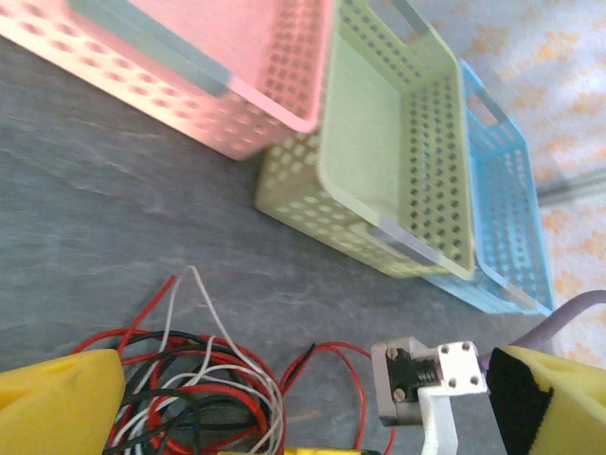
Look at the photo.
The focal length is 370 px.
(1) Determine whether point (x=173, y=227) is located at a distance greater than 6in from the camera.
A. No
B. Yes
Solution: B
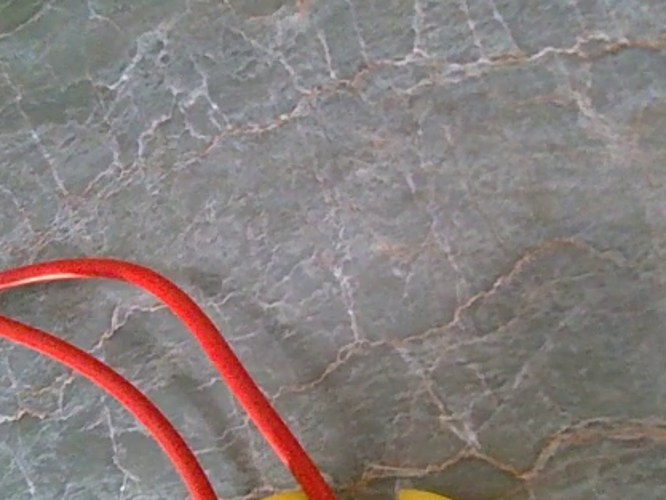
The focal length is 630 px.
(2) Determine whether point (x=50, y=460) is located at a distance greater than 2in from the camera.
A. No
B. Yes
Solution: B
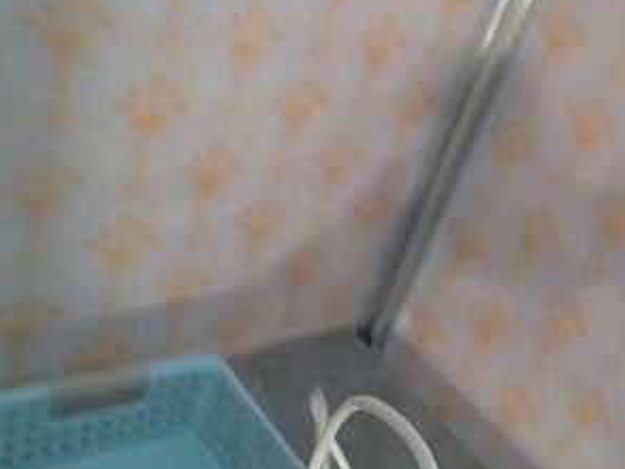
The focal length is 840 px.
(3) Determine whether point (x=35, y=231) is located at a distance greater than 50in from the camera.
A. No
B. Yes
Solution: A
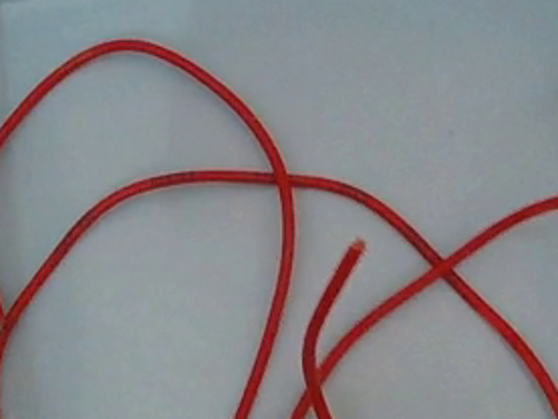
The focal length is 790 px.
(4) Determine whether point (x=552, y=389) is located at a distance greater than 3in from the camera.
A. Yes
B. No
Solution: A
